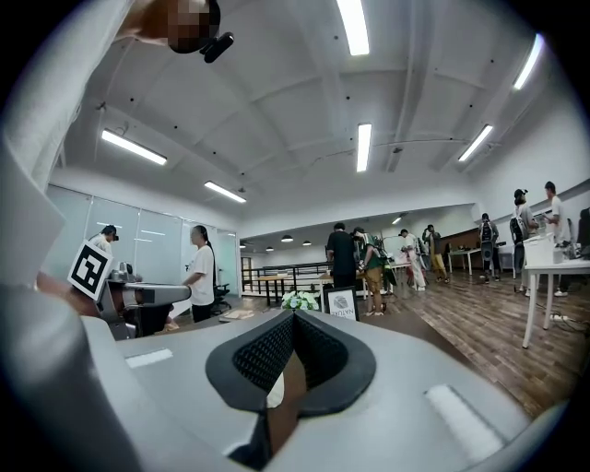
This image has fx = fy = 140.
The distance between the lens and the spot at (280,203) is 444 centimeters.
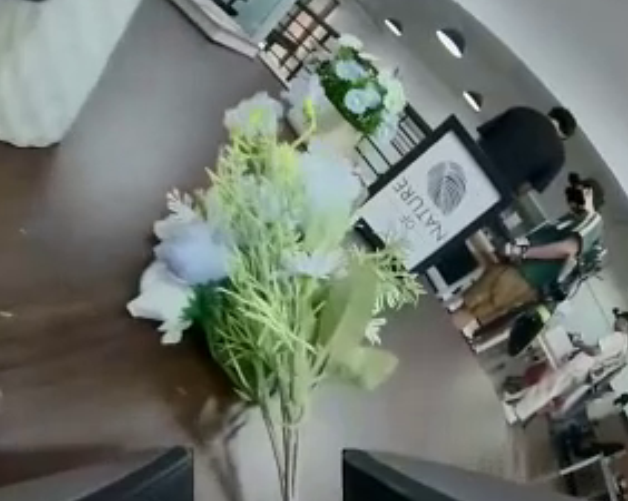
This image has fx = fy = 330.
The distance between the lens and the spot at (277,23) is 403 centimeters.
